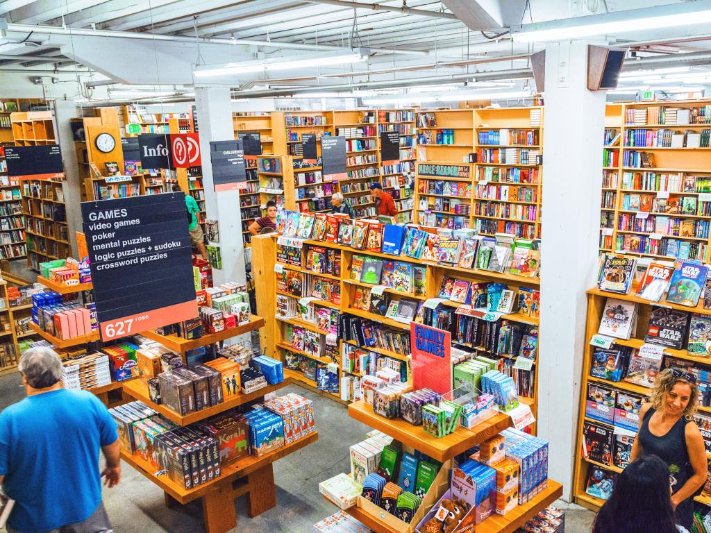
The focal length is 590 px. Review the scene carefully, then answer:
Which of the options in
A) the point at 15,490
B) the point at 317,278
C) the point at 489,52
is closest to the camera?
the point at 15,490

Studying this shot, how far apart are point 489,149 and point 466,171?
2.35ft

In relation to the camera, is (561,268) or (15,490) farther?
(561,268)

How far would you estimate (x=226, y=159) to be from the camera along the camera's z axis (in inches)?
320

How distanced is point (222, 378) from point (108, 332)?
0.96 meters

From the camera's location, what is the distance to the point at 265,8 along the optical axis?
733 centimetres

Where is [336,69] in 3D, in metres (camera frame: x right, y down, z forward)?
(-0.42, -4.34, 13.04)

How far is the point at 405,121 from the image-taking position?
605 inches

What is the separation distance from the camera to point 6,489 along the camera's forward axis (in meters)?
3.26

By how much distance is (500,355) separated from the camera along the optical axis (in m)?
5.40

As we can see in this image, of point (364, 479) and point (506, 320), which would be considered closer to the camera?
point (364, 479)

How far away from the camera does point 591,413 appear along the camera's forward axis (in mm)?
4840

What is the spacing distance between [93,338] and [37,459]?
298 centimetres

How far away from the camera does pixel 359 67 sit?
43.0 feet

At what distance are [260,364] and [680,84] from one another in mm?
11598

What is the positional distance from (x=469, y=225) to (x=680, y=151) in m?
3.86

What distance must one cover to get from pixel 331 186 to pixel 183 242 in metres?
9.11

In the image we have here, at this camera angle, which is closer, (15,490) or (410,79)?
(15,490)

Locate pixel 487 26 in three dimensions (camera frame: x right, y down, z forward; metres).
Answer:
(0.98, -1.80, 4.43)

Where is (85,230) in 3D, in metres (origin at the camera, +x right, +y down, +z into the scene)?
(-1.74, -0.23, 3.81)

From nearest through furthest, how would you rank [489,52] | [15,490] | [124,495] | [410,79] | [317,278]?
[15,490], [124,495], [317,278], [410,79], [489,52]

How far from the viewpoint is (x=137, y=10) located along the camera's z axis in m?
6.93

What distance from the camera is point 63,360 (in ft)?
19.6
